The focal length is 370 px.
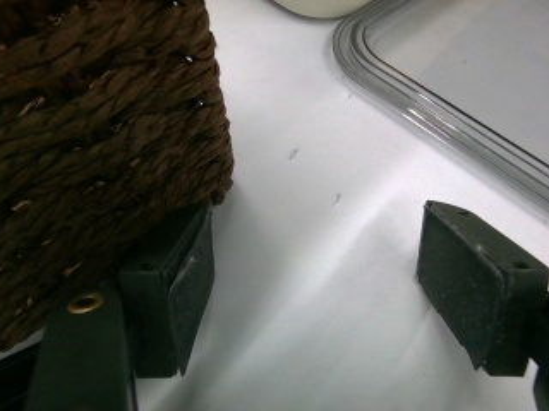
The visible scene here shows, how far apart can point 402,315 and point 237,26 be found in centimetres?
13.4

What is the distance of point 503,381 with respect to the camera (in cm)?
8.9

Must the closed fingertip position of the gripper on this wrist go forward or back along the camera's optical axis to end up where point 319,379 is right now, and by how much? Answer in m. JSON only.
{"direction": "back", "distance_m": 0.022}

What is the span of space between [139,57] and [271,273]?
0.064 metres

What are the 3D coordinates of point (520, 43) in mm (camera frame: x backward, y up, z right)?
(-157, 70, 106)

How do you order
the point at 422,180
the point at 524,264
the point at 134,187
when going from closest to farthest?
the point at 524,264
the point at 134,187
the point at 422,180

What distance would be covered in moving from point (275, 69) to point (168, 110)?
79 millimetres

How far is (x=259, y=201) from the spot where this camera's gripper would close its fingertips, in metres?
0.019

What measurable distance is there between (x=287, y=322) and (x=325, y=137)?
0.065 m

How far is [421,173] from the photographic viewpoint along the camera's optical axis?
122 mm

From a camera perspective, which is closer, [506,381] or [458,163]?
[506,381]

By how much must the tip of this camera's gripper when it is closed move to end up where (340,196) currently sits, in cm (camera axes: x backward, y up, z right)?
(-0.5, 0.9, 0.8)

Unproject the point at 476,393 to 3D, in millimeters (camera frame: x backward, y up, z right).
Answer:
(-89, -46, 49)

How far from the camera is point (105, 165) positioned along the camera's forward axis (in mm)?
75

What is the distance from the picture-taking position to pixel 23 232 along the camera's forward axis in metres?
0.073

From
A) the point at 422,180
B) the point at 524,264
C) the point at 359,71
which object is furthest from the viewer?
the point at 359,71

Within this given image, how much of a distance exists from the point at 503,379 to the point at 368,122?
88 mm

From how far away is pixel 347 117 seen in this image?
0.441ft

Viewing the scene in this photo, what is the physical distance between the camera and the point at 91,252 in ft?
0.285

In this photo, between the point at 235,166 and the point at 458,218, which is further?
the point at 235,166

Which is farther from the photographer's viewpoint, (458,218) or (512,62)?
(512,62)

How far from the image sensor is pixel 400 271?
0.343 feet

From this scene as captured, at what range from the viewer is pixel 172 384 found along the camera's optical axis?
90mm

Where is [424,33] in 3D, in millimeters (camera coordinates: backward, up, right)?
(-159, 75, 65)

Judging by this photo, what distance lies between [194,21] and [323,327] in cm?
7.7

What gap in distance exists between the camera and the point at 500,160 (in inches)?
4.84

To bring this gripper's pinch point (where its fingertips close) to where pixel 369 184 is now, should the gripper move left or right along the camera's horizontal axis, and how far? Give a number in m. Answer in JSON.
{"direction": "right", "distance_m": 0.018}
